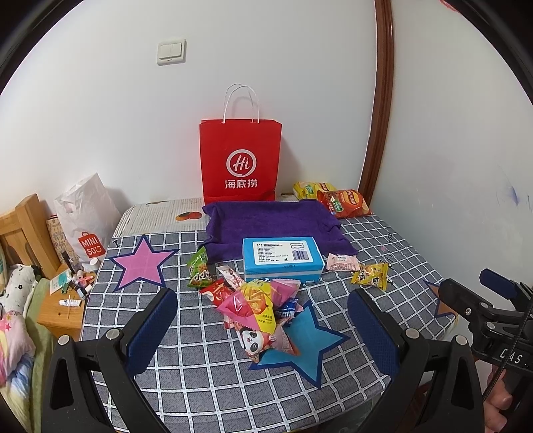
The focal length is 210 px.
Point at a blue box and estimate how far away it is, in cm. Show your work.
Location: (269, 257)
Opposite edges: (243, 261), (323, 259)
Apparent span = sqrt((323 - 243)**2 + (261 - 259)**2) = 80 px
Physical span ~ 15.7 cm
Depth = focal length * physical span / apparent span = 210 * 15.7 / 80 = 41.2 cm
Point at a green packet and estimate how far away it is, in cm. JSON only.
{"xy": [200, 275], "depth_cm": 36.7}
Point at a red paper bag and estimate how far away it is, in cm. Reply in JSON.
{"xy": [239, 151], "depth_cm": 52.8}
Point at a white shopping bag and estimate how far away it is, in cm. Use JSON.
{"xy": [87, 214], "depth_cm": 45.4}
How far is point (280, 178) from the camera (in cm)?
75.0
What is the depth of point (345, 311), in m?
0.35
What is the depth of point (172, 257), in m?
0.45
